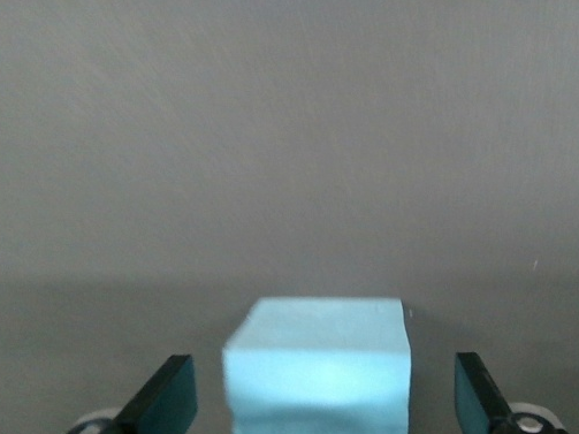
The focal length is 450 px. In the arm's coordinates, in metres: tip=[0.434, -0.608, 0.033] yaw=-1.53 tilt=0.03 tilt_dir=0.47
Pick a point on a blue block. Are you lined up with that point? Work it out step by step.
Blue block: pixel (317, 370)
Spot straight below the gripper: (326, 383)
Gap right in the picture ≈ 0.000 m
Gap up in the picture ≈ 0.017 m
Picture right, in the arm's axes = (cos(yaw), sin(yaw)) = (cos(-1.53), sin(-1.53)) = (0.041, -0.999)
Picture up, in the arm's axes = (-sin(yaw), cos(yaw)) = (0.999, 0.041)
Move = gap right · picture right + gap up · picture up = 0.000 · (0.041, -0.999) + 0.017 · (0.999, 0.041) = (0.017, 0.001) m
Target = tip + move = (0.434, -0.608) + (0.017, 0.001) = (0.451, -0.607) m
Distance to move = √(0.017² + 0.001²) = 0.017 m
Lined up (within 0.02 m)? 0.017 < 0.02, so yes
